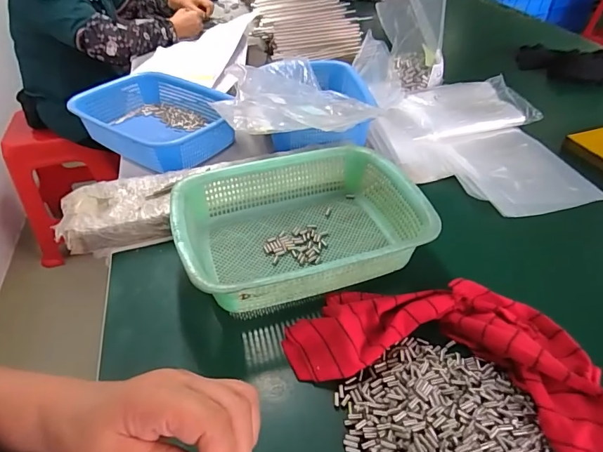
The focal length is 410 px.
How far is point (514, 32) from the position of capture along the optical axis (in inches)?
50.84

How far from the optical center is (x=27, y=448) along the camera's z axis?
265 millimetres

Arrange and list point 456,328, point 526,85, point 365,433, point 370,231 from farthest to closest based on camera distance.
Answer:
point 526,85 → point 370,231 → point 456,328 → point 365,433

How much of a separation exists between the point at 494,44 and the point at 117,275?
133.4 centimetres

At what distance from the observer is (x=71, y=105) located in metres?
0.730

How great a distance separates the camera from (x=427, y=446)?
1.155 ft

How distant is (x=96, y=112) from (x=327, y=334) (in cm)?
63.3

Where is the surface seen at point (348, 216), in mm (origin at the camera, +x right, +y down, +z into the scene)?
(68, -14, 588)

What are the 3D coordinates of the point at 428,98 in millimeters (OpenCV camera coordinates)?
(251, -253, 818)

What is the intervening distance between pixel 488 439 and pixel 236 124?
487mm

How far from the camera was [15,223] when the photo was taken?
1.638 metres

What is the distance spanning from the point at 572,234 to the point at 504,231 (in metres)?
0.093

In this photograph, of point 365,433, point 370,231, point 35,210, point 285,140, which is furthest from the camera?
point 35,210

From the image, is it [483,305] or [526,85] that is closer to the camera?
[483,305]

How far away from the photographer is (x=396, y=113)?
787 mm

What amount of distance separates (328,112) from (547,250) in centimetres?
40.7

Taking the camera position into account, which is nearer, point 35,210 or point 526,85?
point 526,85

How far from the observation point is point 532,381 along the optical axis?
37.7 centimetres

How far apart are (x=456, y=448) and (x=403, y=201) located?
293 mm

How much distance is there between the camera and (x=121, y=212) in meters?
0.561

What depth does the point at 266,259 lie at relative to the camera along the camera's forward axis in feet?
1.763

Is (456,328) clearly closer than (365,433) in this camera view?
No

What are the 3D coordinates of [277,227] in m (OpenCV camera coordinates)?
(-0.034, 0.002, 0.579)
